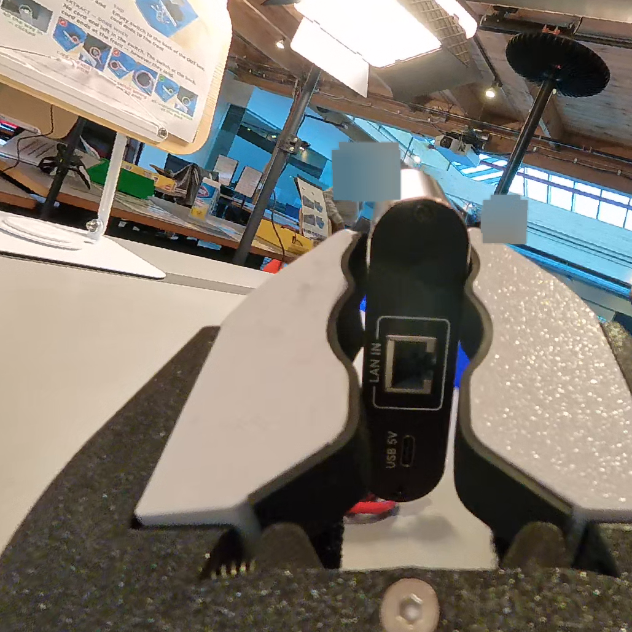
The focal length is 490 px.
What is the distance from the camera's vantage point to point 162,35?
64.2cm

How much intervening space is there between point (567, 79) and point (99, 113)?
175.7 cm

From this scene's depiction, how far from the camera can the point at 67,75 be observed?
0.587 meters

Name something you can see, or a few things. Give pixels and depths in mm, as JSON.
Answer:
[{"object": "black switch", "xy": [413, 355], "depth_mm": 114}]

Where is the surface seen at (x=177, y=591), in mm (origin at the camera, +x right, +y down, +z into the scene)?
(-14, 30, 61)

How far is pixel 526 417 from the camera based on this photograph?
0.072m

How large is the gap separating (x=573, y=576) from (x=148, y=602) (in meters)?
0.046

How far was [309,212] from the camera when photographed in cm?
336.9

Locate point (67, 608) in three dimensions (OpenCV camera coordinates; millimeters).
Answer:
(-25, 31, 62)

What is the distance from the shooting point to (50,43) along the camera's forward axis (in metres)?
0.568

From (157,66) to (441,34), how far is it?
1.327ft

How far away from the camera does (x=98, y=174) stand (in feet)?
7.580

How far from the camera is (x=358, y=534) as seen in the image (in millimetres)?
268

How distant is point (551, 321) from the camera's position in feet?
0.285
